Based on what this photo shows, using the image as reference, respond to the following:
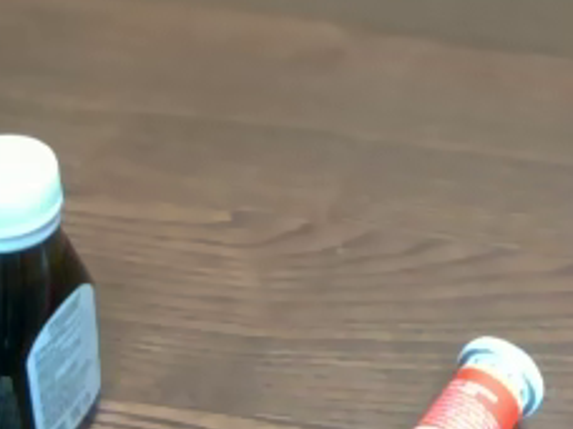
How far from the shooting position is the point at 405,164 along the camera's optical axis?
0.45 meters

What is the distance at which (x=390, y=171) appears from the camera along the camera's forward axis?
1.459 ft

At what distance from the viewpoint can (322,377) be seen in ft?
1.06

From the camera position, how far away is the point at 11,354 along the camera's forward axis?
0.25 meters

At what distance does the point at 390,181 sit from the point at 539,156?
0.10 metres

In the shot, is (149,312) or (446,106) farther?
(446,106)

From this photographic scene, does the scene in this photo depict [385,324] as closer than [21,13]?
Yes

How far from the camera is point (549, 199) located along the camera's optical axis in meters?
0.43

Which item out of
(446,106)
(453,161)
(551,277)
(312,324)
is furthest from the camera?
(446,106)

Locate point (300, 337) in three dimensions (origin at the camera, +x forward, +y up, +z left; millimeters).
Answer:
(341, -49, -7)

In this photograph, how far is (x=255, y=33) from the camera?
583mm

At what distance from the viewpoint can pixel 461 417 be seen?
272mm

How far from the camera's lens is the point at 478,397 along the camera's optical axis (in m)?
0.28

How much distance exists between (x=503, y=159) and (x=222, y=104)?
17.1 centimetres

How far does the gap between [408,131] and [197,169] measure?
129 millimetres

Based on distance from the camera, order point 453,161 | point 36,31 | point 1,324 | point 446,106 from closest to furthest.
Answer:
point 1,324, point 453,161, point 446,106, point 36,31

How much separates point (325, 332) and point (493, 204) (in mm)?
135

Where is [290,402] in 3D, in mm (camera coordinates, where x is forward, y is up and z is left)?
(314, -69, -3)

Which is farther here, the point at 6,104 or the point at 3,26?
the point at 3,26

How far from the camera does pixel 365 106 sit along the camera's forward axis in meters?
0.51

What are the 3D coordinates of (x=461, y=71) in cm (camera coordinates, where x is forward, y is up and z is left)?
(55.6, 10.0, -12.3)

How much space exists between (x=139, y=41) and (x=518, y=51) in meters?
0.27
